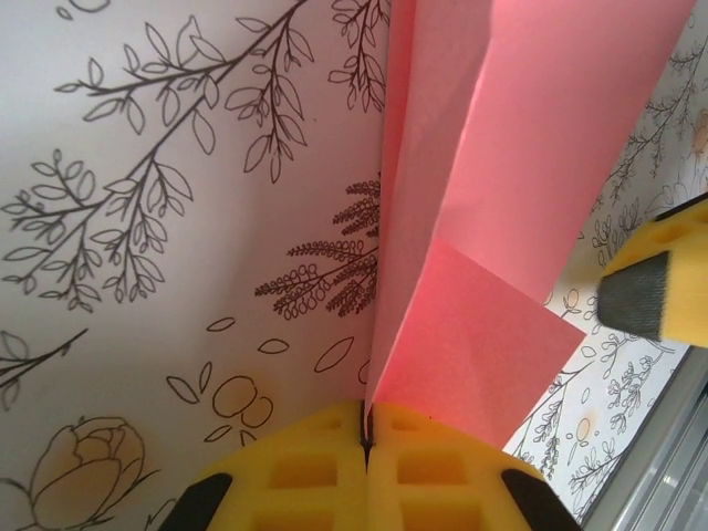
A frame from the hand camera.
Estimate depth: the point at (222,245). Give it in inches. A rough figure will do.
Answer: 3 inches
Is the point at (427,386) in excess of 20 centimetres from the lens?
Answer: No
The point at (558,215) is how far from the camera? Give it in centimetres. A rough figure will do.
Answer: 11 centimetres
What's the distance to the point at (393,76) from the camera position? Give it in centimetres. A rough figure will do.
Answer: 9 centimetres
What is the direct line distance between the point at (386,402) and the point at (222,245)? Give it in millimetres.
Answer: 49 millimetres
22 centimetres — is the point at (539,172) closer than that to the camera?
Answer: Yes
